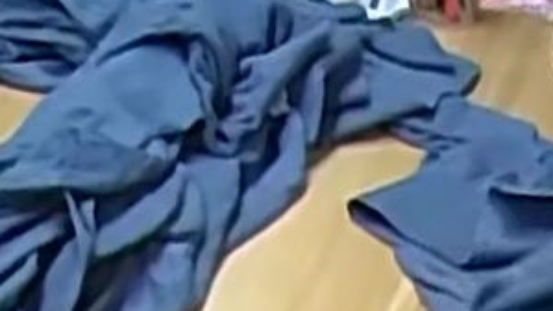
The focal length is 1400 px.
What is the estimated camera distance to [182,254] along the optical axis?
3.088ft

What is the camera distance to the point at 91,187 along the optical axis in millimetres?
901

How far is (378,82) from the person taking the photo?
1.215m

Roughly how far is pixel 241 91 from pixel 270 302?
215mm

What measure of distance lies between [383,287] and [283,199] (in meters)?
0.121

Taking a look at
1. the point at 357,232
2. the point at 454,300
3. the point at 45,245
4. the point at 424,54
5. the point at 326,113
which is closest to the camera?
the point at 45,245

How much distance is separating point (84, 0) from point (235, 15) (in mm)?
150

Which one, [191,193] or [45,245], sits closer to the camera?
[45,245]

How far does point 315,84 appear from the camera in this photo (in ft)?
3.768

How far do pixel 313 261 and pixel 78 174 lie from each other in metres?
0.199

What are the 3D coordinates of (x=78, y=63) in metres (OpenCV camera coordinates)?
(-0.171, -0.080, 1.204)

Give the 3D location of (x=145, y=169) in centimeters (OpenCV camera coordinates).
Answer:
(-9.0, 1.0, 96.2)

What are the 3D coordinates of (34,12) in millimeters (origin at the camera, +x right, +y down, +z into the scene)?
(-209, -125, 1198)

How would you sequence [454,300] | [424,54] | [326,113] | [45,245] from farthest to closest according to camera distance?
1. [424,54]
2. [326,113]
3. [454,300]
4. [45,245]

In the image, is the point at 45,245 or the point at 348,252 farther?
the point at 348,252

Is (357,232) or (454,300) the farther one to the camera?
(357,232)

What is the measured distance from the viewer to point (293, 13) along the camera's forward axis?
1191mm

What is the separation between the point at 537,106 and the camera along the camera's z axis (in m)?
1.365

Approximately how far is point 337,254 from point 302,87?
0.563 feet

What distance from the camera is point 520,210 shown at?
104.2 centimetres

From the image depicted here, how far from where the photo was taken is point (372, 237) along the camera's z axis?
3.432ft

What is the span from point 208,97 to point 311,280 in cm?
17.9

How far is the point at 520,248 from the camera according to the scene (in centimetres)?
101.3
